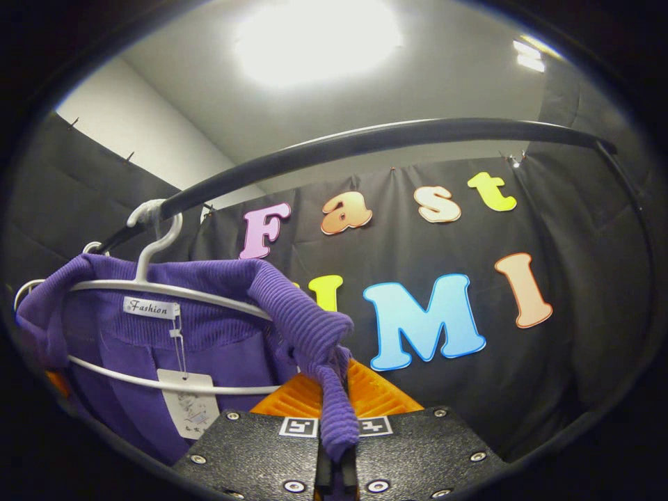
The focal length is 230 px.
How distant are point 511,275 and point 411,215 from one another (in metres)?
0.473

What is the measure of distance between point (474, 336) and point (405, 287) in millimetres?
284

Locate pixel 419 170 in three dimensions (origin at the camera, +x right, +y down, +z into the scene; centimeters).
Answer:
(42.5, -45.5, 100.1)

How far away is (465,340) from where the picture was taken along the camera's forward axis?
498mm

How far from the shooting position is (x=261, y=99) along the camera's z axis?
1.519 m

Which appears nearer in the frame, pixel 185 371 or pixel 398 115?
pixel 185 371

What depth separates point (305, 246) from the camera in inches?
37.11

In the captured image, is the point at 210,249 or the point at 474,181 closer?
the point at 474,181

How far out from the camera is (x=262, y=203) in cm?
119.7

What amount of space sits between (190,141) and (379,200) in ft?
6.979

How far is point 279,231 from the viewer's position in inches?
40.98

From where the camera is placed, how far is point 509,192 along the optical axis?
0.730 meters

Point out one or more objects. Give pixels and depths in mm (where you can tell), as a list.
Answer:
- white hanger [166,289]
- black rail [376,142]: 112 mm

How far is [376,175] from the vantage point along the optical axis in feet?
3.567

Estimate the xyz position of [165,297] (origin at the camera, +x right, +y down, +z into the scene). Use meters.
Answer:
(-0.136, 0.042, 0.139)

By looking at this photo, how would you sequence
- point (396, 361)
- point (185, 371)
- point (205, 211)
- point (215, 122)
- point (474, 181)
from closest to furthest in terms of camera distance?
point (185, 371) → point (396, 361) → point (474, 181) → point (205, 211) → point (215, 122)

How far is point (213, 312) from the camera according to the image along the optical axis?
5.95 inches

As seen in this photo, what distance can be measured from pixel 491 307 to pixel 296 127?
2.321 meters
